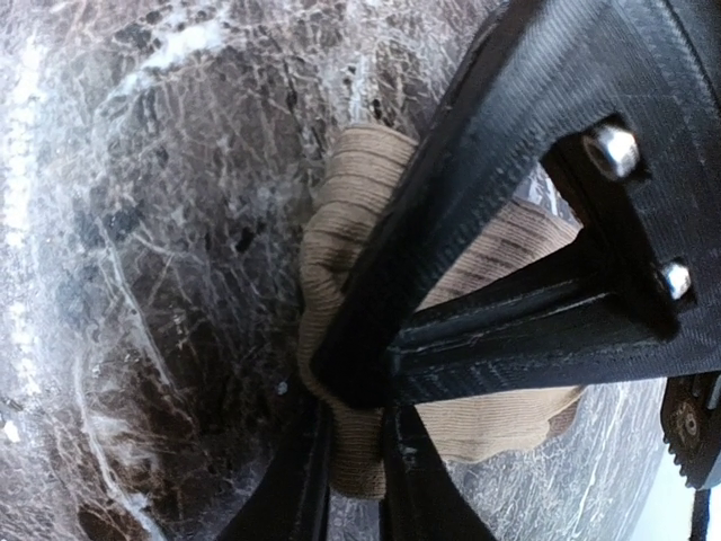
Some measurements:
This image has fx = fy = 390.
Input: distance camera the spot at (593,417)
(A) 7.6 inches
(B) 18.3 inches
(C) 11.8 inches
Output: A
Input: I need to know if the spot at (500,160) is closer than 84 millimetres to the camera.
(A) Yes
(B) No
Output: A
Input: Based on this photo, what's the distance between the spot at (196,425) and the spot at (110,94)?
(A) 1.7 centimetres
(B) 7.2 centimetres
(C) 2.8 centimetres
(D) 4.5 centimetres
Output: B
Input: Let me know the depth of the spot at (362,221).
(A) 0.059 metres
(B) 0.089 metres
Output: B
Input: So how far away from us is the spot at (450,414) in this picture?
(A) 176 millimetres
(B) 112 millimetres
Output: B
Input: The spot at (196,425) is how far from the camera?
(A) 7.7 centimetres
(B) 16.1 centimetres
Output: A
